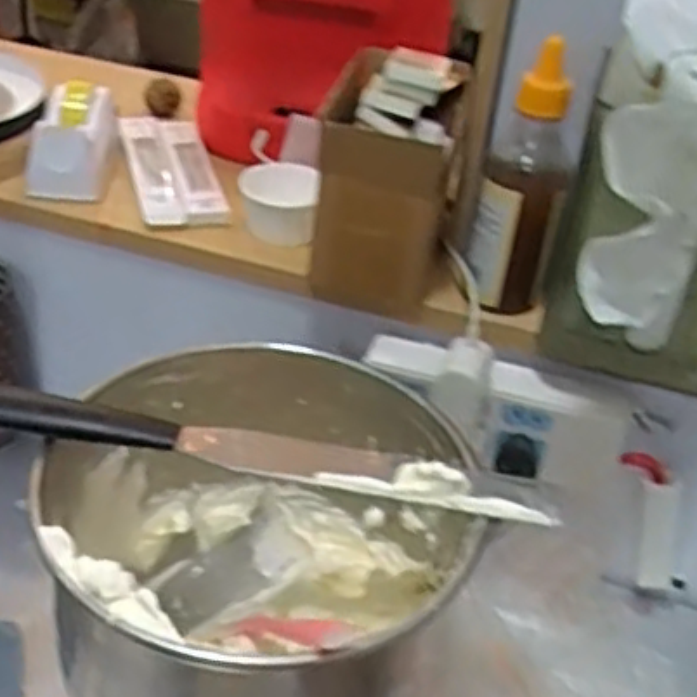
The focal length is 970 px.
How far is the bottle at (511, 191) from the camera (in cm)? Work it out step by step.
Edge pixels: (557, 34), (495, 311)
True span ≈ 18.1 cm
Span in the image = √((557 - 495)² + (311 - 34)²) = 284 px
Depth = focal length · true span / span in the image = 970 · 18.1 / 284 = 61.8 cm
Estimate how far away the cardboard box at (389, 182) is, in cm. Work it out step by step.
Edge pixels: (386, 49), (368, 311)
True span ≈ 17.9 cm
Span in the image = √((386 - 368)² + (311 - 49)²) = 263 px
Depth = focal length · true span / span in the image = 970 · 17.9 / 263 = 66.0 cm
